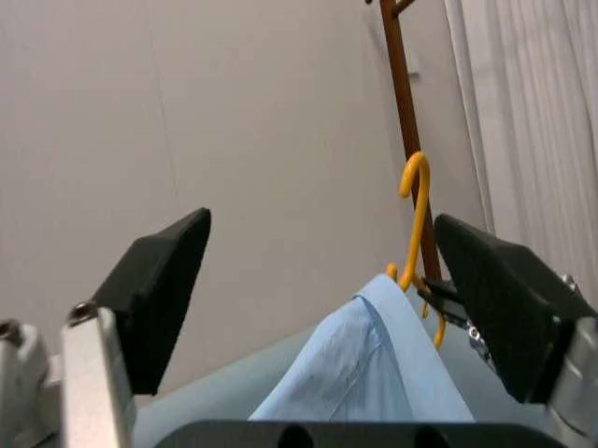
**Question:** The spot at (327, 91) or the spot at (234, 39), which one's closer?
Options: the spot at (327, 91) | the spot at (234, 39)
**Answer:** the spot at (234, 39)

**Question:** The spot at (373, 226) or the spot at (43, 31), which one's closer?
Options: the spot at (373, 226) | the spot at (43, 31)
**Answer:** the spot at (43, 31)

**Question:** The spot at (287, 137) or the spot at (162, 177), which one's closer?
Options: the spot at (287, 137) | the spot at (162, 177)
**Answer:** the spot at (162, 177)

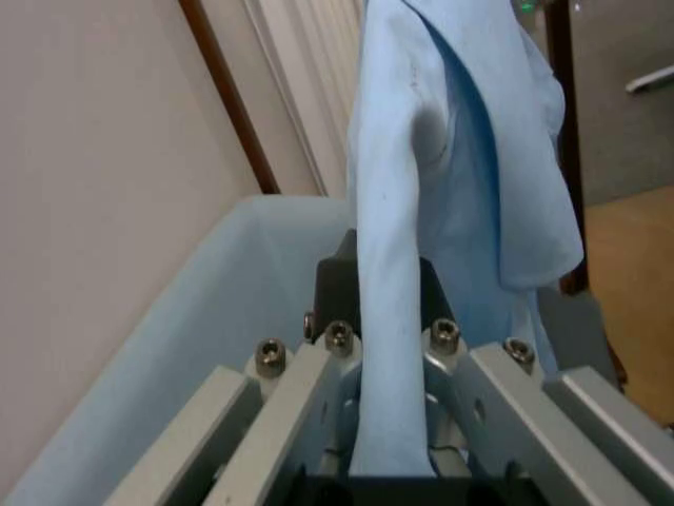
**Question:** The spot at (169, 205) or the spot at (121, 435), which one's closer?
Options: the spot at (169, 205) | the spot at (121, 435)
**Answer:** the spot at (121, 435)

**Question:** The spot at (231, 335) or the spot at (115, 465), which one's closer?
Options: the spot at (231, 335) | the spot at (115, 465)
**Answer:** the spot at (115, 465)

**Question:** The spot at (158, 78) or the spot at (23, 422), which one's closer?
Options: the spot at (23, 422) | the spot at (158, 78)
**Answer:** the spot at (23, 422)

